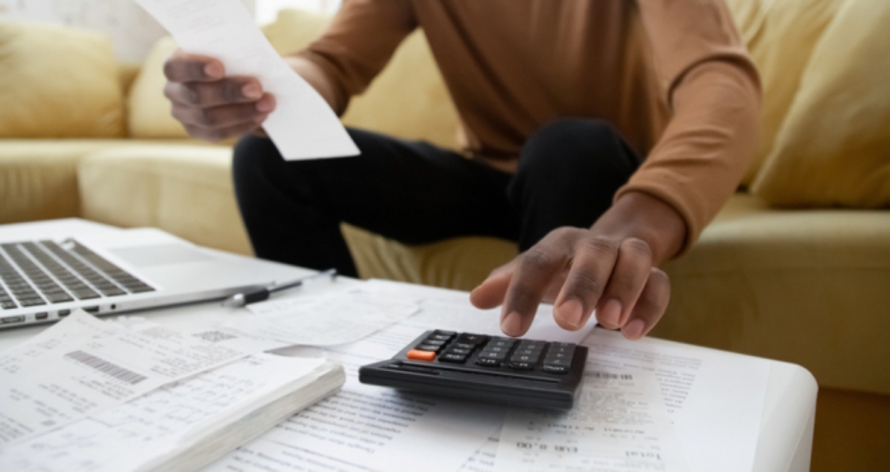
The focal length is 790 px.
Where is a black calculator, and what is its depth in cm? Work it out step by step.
Pixel: (486, 370)
Endpoints: (362, 367), (583, 372)
Size in pixels = sqrt((583 - 362)**2 + (372 - 367)**2) = 221 px
Physical size ~ 12.4 cm
Depth = focal length * physical size / size in pixels = 790 * 12.4 / 221 = 44.3 cm
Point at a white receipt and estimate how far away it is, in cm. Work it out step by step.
Pixel: (324, 317)
Endpoints: (225, 327), (418, 308)
Size in pixels = sqrt((418 - 225)**2 + (327 - 308)**2) = 194 px
Physical size ~ 14.3 cm
Depth = focal length * physical size / size in pixels = 790 * 14.3 / 194 = 58.2 cm
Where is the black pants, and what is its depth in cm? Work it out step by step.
Pixel: (424, 192)
Endpoints: (242, 208), (638, 163)
Size in pixels = sqrt((638 - 242)**2 + (208 - 163)**2) = 399 px
Physical size ~ 45.0 cm
Depth = focal length * physical size / size in pixels = 790 * 45.0 / 399 = 89.1 cm
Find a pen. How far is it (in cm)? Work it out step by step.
Pixel: (273, 289)
Endpoints: (223, 305), (336, 270)
Size in pixels = sqrt((336 - 223)**2 + (305 - 270)**2) = 118 px
Physical size ~ 9.3 cm
Depth = focal length * physical size / size in pixels = 790 * 9.3 / 118 = 62.3 cm
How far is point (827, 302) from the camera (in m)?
0.71
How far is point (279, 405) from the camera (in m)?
0.42
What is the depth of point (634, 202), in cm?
60.2
